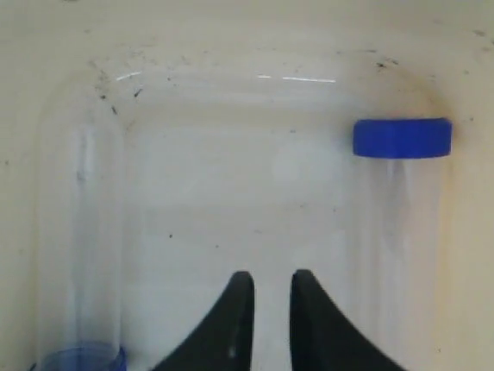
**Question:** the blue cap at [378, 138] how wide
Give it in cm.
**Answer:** 1.3 cm

